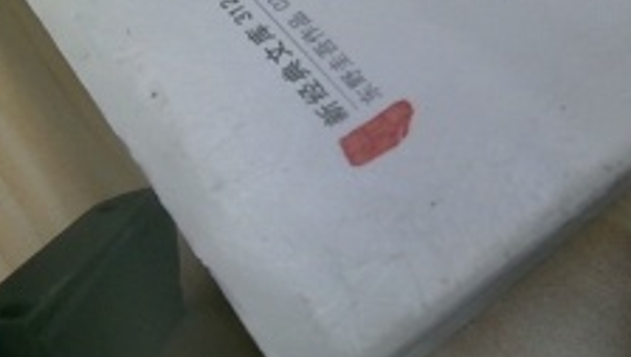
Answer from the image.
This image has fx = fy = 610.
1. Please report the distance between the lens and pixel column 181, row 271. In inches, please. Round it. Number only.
4
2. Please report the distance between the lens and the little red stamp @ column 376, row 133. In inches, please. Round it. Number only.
3
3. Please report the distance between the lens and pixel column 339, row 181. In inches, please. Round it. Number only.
3
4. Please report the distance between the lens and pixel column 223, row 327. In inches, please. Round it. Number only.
4
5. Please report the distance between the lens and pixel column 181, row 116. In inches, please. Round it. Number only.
3
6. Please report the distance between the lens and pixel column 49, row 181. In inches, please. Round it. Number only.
5
